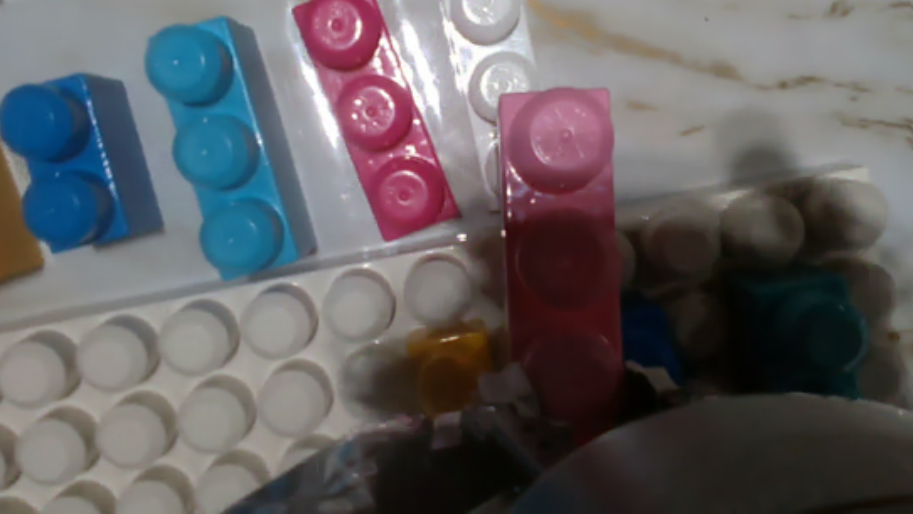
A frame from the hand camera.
If this photo were printed on thin paper and viewed from the printed side, on which side would the blue brick at pixel (202, 58) be: left or right?

left

Moving the blue brick at pixel (202, 58) away from the photo's centre by pushing: which side is the pusher on, left or right?

right

